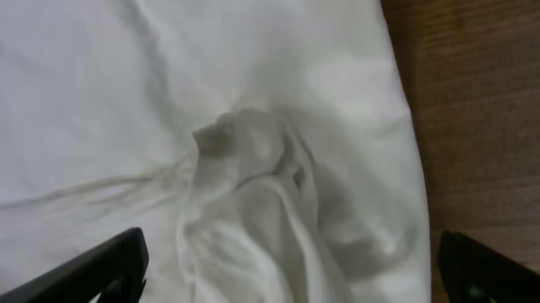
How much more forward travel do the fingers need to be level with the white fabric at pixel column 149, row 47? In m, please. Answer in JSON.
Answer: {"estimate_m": 0.112}
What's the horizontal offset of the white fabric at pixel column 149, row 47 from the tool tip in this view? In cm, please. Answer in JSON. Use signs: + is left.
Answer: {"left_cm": 8.9}
